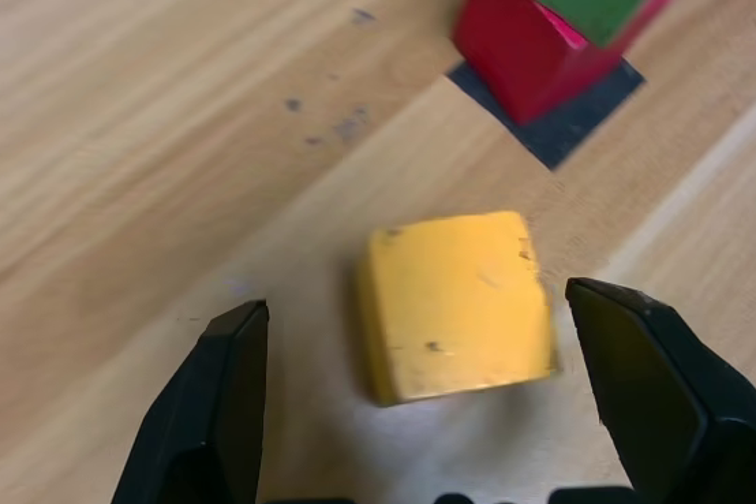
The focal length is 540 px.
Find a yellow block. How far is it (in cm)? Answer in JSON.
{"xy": [455, 301], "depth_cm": 12.1}
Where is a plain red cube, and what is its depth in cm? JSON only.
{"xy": [534, 62], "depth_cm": 15.5}
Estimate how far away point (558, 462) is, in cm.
14.7
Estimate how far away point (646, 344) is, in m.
0.09
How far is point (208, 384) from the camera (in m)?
0.09
